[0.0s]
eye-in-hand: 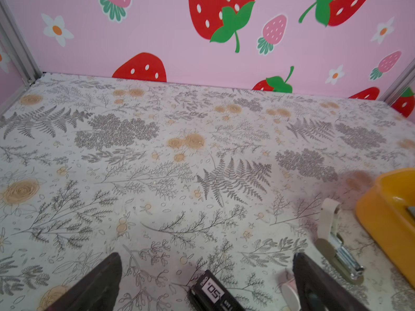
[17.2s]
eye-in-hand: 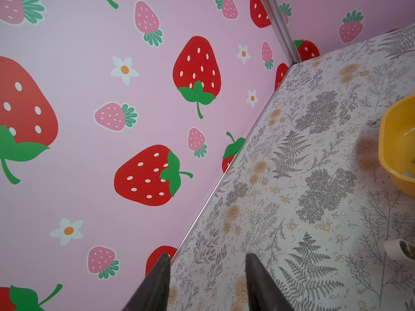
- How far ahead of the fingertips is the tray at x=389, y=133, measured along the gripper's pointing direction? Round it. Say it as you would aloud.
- Twenty-three centimetres
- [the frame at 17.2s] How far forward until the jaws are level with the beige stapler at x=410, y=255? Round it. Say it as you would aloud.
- Seven centimetres
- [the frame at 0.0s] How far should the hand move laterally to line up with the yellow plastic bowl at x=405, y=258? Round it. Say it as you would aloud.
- Right twenty-seven centimetres
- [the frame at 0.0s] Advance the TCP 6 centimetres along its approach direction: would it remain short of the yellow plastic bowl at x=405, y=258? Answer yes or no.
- Yes
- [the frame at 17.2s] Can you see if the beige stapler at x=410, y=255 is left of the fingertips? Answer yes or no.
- No
